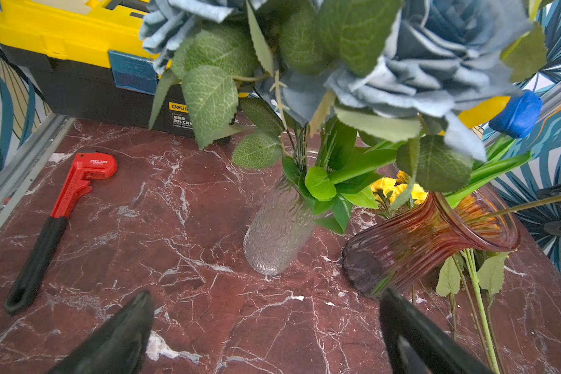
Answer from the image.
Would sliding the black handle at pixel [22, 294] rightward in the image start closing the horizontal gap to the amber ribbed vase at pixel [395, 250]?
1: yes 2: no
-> 1
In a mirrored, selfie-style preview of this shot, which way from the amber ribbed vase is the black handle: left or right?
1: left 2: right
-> 2
